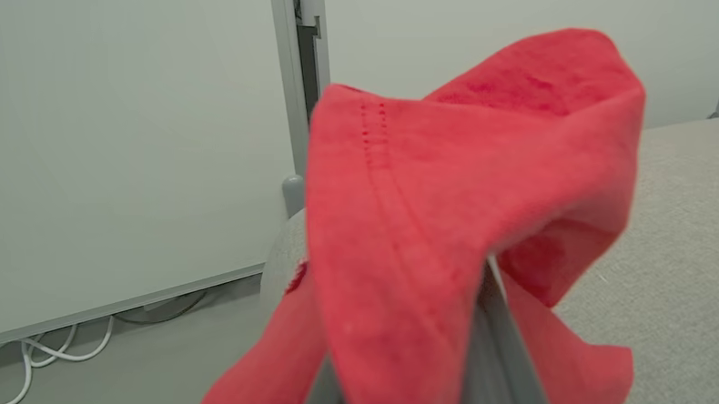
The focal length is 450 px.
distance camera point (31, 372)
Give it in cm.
Around 80.3 centimetres.
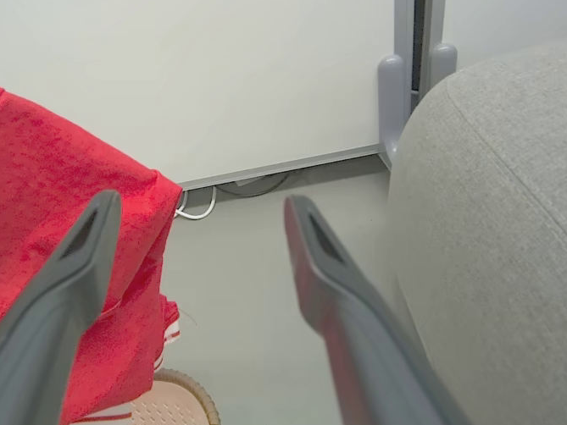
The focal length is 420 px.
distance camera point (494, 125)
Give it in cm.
Around 33.4 centimetres.
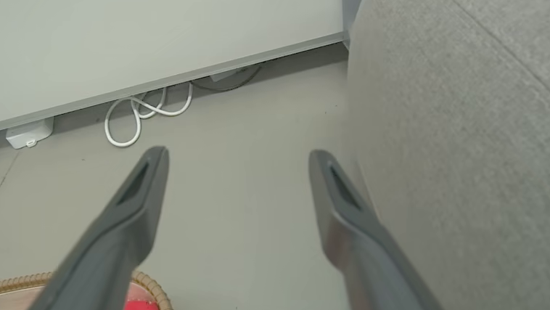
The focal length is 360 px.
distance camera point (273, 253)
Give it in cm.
Around 50.0 centimetres.
